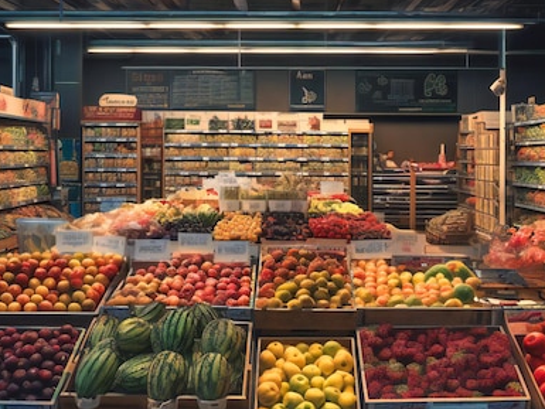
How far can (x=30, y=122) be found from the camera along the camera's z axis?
1325cm

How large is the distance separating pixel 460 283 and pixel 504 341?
28.1 inches

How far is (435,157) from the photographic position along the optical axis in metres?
15.6

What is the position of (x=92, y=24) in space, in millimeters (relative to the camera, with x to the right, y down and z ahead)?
(-2253, -2253, 9025)

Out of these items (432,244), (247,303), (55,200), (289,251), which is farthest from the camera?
(55,200)

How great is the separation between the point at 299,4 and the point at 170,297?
8.91m

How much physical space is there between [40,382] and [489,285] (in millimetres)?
2905

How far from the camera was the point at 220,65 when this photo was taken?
51.1ft

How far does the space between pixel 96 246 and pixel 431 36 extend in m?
11.7

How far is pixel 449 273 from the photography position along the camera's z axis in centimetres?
437

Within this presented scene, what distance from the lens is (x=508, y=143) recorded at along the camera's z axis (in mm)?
11777

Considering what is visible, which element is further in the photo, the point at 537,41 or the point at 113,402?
the point at 537,41

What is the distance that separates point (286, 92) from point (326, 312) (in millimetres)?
12028

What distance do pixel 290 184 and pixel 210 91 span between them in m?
7.47

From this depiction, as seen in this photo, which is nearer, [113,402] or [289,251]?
[113,402]

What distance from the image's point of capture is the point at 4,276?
4219 mm

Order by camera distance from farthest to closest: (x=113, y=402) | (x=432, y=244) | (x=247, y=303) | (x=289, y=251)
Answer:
1. (x=432, y=244)
2. (x=289, y=251)
3. (x=247, y=303)
4. (x=113, y=402)

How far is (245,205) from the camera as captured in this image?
7456 millimetres

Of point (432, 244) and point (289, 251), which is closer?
point (289, 251)

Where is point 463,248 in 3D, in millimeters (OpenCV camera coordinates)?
(2388, 548, 9031)

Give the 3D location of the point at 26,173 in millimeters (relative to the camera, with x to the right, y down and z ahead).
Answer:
(-4268, -541, 12537)

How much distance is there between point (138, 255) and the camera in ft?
15.5

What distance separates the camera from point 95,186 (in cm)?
1399
